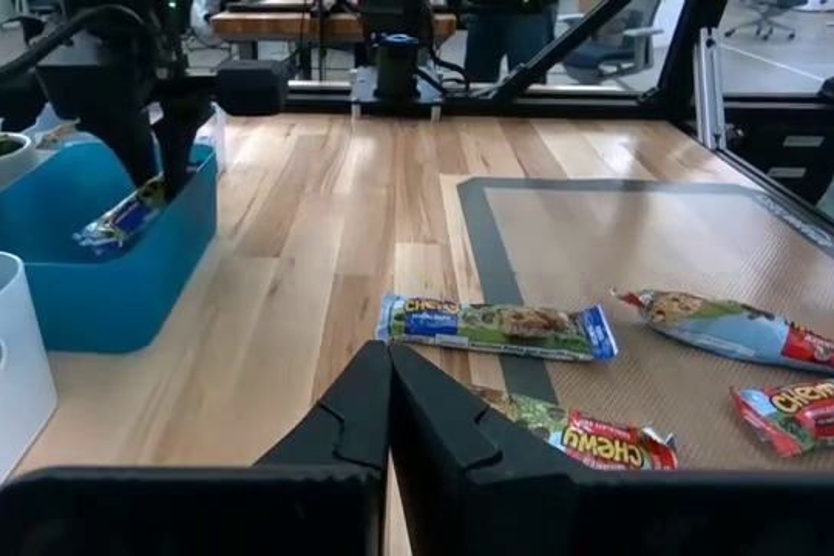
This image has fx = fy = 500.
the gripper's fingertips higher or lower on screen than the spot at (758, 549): Higher
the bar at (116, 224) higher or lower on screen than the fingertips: Higher
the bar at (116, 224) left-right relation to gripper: Left
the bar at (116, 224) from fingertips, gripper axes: Left 0.164 m, down 0.020 m, forward 0.225 m
